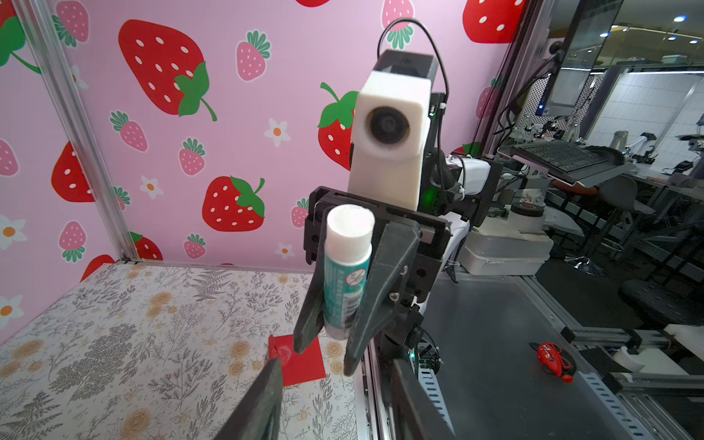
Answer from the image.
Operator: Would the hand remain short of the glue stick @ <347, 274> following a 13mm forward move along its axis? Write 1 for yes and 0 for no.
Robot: 1
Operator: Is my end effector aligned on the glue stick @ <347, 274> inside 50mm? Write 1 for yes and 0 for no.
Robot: 1
